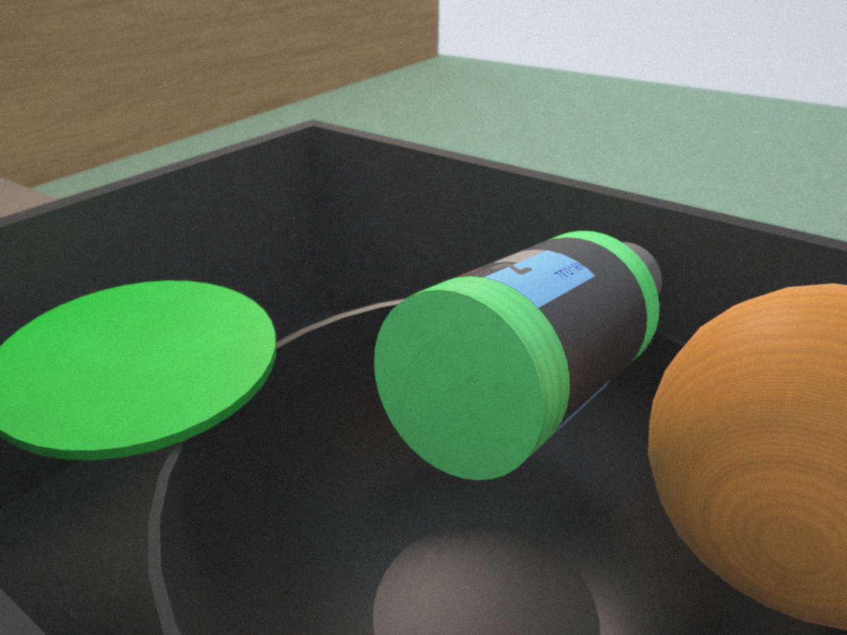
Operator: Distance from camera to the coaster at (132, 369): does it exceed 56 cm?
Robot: no
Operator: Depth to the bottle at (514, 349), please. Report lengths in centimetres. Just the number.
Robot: 15.8
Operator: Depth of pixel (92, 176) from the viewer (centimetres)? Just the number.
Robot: 280.3
